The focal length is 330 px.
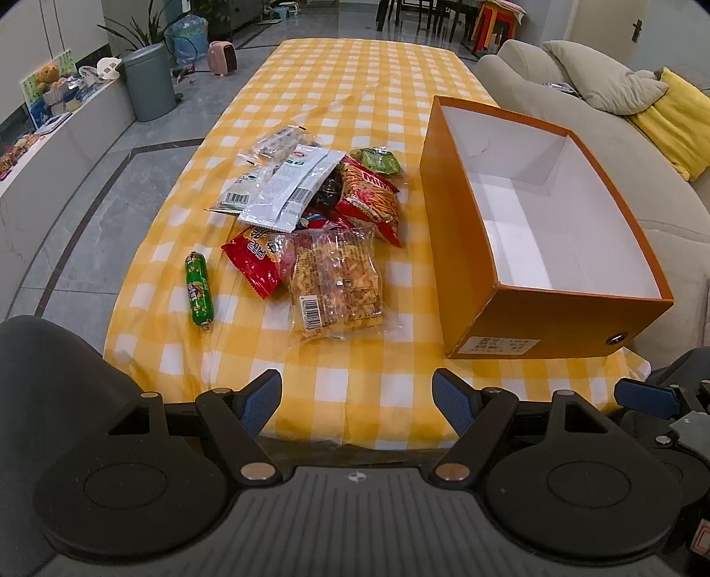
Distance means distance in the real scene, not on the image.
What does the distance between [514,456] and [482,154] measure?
17.27 inches

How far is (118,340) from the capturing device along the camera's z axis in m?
0.262

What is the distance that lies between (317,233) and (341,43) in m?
0.896

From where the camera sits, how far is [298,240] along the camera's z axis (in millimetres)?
291

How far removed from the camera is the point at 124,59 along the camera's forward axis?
1015 mm

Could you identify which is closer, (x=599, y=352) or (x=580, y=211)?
(x=599, y=352)

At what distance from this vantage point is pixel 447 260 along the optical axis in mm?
290

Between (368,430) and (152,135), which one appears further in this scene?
(152,135)

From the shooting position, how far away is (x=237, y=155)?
0.422 meters

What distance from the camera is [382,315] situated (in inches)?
11.46

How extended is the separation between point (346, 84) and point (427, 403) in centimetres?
63.9

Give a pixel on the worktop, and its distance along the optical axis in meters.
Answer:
(355,66), 0.673 meters

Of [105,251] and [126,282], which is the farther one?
[105,251]

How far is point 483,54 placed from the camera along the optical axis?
2164 millimetres

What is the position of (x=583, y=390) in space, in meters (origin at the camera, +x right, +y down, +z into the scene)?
(0.229, 0.095, 0.266)

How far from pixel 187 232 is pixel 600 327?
17.26 inches

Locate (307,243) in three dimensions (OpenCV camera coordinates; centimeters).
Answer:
(-4.3, -4.7, 29.1)

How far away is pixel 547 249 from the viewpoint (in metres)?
0.365
